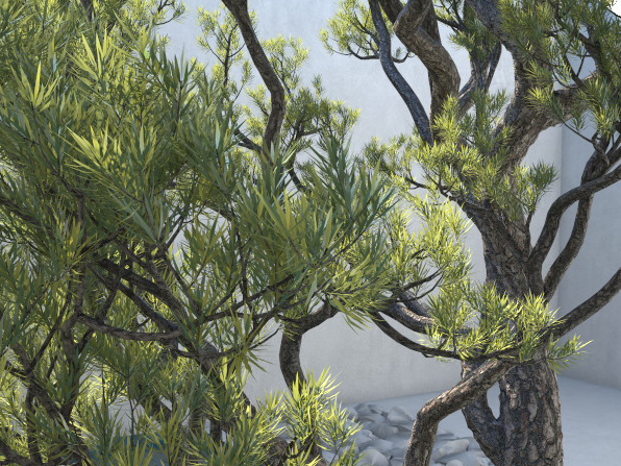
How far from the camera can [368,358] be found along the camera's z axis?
547 centimetres

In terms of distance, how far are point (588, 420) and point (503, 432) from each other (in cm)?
314

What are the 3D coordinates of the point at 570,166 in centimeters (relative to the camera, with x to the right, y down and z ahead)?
(176, -45, 616)

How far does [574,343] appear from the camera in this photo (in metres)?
1.06

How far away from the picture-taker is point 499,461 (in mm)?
2108

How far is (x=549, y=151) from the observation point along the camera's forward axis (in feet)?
20.2

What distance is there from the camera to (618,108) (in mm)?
1443

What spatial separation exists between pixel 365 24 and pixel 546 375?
3.45 ft

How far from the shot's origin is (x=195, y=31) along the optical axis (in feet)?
15.8

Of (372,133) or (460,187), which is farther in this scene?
(372,133)

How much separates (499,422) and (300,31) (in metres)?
3.41

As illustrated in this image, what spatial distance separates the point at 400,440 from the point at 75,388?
3.98 m

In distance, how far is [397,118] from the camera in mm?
5503

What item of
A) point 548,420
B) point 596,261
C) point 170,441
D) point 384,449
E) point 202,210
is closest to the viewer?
point 202,210

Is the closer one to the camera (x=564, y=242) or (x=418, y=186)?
(x=418, y=186)

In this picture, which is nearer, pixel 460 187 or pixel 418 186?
pixel 460 187

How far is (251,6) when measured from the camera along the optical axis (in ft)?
16.3

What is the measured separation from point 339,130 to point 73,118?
2120 mm

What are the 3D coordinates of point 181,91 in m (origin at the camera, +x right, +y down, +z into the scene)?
(-0.08, -0.09, 0.59)

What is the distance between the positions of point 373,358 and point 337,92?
5.19 ft

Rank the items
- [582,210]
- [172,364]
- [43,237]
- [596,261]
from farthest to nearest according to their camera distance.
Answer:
[596,261], [582,210], [172,364], [43,237]

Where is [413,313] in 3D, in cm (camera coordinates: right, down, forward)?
(27, 21, 238)

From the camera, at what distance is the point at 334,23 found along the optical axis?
2.70 metres
